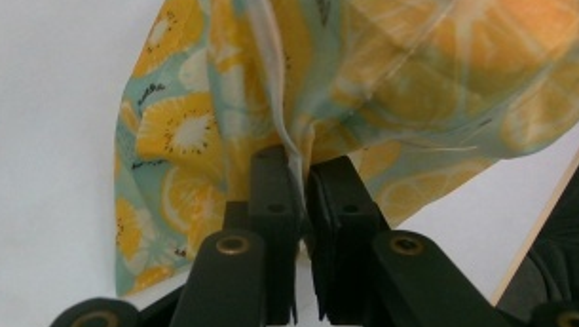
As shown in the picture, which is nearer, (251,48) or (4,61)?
(251,48)

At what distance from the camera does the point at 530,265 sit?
0.463 m

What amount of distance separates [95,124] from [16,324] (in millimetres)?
109

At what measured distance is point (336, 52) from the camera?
83 mm

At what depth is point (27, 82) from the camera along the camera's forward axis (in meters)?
0.213

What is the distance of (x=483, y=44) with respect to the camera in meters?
0.080

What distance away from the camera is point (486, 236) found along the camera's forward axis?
0.304 m

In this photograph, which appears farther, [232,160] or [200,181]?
[200,181]

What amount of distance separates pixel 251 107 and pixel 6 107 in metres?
0.181

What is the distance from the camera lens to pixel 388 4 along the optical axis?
0.254 feet

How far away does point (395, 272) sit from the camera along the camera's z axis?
0.066 metres

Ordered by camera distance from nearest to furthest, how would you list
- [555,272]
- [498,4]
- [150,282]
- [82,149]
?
1. [498,4]
2. [150,282]
3. [82,149]
4. [555,272]

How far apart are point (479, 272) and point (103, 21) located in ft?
0.969

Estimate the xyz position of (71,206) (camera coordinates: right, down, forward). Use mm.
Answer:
(-117, 23, 211)

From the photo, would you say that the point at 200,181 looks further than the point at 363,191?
Yes

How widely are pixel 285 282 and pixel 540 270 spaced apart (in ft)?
1.564

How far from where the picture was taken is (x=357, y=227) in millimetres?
78

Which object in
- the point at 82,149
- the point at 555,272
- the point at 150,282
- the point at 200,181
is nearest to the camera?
the point at 200,181

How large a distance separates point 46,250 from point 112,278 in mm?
37

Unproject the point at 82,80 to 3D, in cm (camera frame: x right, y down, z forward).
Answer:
(-11.8, -4.7, 22.3)

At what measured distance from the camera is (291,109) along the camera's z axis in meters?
0.093

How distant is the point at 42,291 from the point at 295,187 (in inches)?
6.90

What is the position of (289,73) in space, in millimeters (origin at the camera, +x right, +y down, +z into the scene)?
(0, -20, 91)
